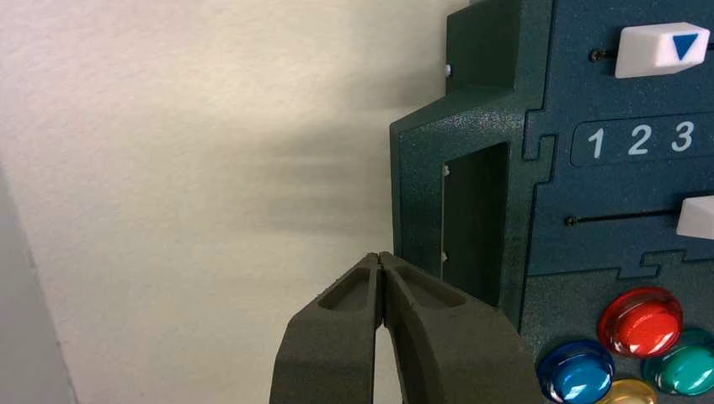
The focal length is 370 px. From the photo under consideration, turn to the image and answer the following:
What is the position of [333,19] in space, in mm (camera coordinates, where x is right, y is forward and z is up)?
(-11, 187, 95)

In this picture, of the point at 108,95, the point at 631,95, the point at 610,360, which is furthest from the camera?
the point at 108,95

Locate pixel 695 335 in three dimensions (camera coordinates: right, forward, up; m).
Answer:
(0.142, 0.152, -0.056)

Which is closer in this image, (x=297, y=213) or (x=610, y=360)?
(x=610, y=360)

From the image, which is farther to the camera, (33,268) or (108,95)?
(33,268)

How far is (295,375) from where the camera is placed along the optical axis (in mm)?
69

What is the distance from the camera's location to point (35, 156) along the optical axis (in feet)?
0.663

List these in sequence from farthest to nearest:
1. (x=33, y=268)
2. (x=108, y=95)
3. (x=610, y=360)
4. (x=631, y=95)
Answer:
(x=33, y=268), (x=108, y=95), (x=610, y=360), (x=631, y=95)

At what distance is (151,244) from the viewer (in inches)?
8.79

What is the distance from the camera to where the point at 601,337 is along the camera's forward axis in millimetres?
149

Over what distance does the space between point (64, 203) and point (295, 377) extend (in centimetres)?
21.7

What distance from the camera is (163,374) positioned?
258 millimetres

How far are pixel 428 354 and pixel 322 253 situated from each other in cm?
16.0

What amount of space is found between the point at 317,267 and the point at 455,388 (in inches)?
6.74

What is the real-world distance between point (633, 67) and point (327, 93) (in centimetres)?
13.5

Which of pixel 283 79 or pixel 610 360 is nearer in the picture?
pixel 610 360

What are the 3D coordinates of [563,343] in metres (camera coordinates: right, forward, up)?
(0.086, 0.150, -0.058)

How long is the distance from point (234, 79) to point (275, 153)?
4.5cm

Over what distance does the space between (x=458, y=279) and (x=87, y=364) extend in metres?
0.260

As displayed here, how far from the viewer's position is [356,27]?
188 millimetres

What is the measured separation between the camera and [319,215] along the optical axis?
222 millimetres

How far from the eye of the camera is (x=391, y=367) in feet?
0.866

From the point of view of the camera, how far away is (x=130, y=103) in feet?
0.640
